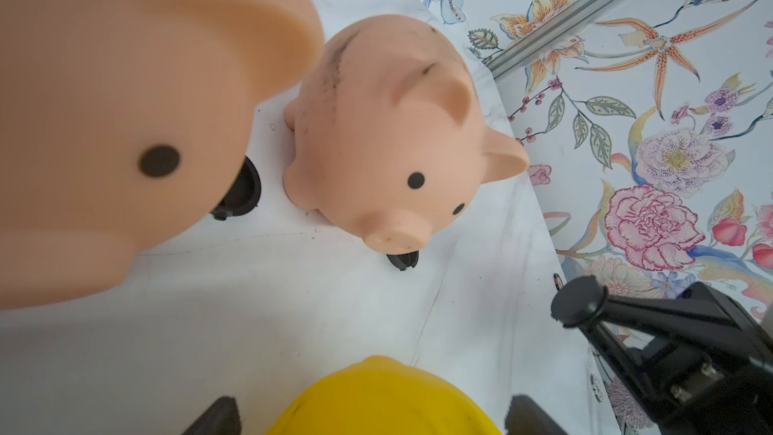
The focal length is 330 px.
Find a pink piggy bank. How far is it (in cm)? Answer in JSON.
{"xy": [399, 148], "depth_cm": 13.6}
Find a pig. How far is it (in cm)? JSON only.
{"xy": [100, 63], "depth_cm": 5.0}
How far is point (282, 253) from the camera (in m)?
0.171
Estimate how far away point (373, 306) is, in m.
0.210
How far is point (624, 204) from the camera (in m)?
0.629
